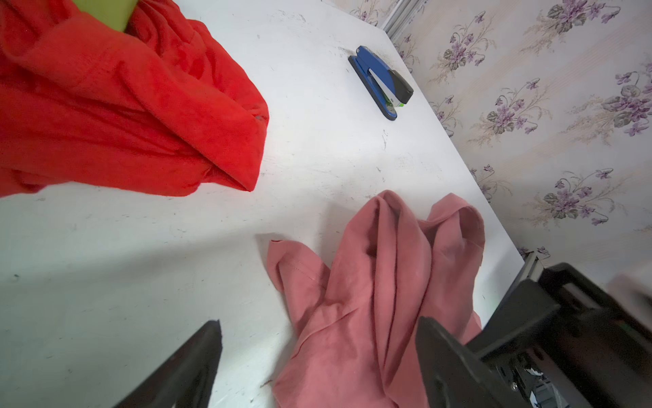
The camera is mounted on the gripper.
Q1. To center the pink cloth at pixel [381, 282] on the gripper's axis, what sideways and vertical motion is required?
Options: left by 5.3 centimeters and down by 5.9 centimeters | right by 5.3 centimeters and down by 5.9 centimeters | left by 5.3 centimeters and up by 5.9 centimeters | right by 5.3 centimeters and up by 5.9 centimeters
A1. right by 5.3 centimeters and down by 5.9 centimeters

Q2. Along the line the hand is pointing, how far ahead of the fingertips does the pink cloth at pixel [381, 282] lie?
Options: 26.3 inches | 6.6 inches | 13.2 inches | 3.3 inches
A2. 3.3 inches

